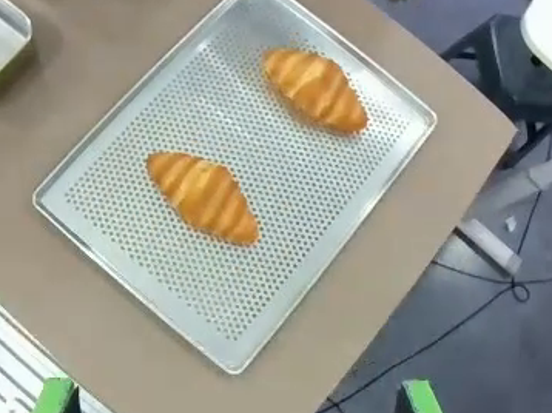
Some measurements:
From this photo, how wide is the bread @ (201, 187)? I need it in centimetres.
7.0 centimetres
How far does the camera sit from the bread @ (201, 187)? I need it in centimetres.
58.5 centimetres
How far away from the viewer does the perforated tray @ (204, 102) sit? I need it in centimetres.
65.2 centimetres
